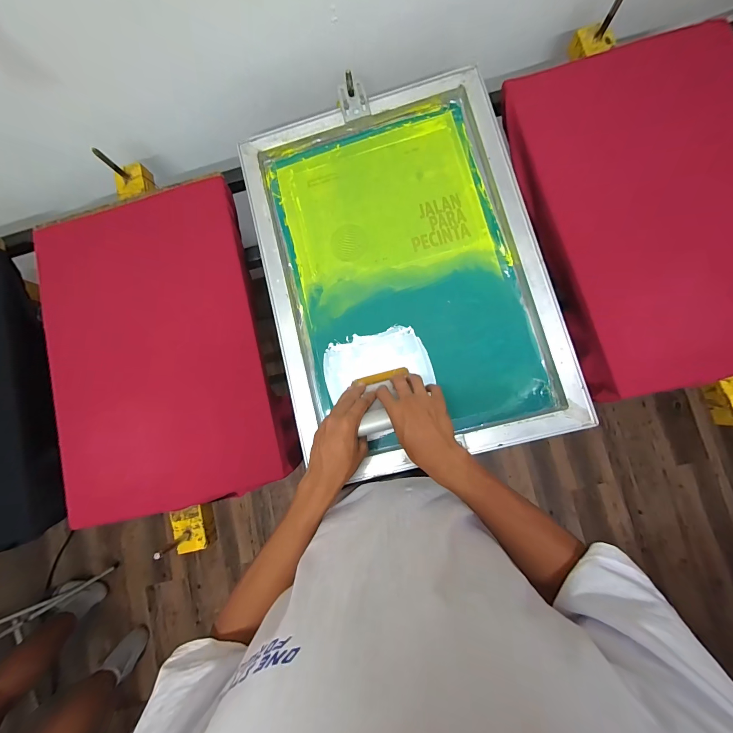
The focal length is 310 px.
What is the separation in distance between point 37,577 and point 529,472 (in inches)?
88.64

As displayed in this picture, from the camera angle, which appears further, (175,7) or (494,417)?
(175,7)

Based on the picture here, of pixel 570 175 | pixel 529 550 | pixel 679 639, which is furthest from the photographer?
pixel 570 175

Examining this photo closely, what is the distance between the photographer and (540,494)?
51.27 inches

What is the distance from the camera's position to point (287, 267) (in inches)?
23.31

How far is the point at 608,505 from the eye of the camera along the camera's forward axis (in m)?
1.28

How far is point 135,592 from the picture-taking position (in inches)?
54.28

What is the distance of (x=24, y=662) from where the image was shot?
1.09m

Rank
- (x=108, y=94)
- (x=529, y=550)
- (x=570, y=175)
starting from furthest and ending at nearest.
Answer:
(x=108, y=94), (x=570, y=175), (x=529, y=550)

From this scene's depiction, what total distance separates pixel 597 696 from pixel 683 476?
163.6 centimetres

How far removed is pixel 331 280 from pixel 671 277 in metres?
0.58

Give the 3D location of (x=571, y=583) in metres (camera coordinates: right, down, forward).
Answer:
(0.199, 0.210, 0.303)

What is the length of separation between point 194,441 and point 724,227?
100.1cm

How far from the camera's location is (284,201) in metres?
0.61

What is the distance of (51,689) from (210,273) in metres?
1.99

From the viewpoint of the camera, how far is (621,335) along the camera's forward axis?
0.54m

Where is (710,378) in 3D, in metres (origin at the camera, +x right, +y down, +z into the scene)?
(0.574, 0.021, 0.523)

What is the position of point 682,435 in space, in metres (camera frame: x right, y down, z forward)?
(1.303, 0.285, 1.290)

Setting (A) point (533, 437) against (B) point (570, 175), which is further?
(B) point (570, 175)

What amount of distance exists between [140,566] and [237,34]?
189.8cm

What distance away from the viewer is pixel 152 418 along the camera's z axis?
613 mm

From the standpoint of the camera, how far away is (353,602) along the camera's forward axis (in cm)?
23.9

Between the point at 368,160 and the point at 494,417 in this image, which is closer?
the point at 494,417
